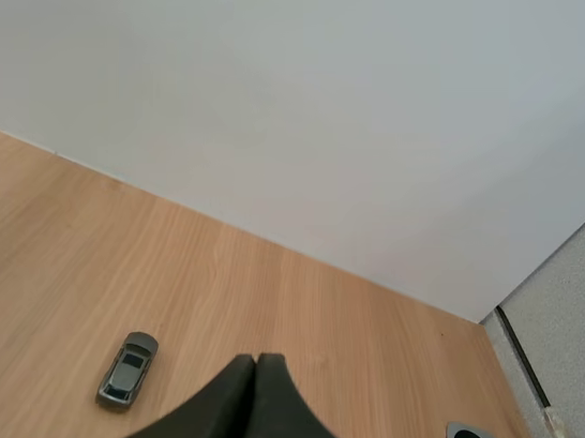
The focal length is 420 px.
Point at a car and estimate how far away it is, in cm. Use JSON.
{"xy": [121, 386], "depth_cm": 29.3}
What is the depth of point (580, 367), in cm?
47.1
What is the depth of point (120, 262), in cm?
39.7
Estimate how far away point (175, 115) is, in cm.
43.8
